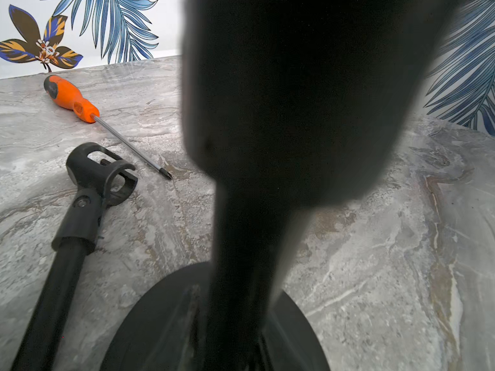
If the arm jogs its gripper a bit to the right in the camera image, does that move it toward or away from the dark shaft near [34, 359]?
away from
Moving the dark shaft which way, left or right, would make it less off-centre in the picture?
right
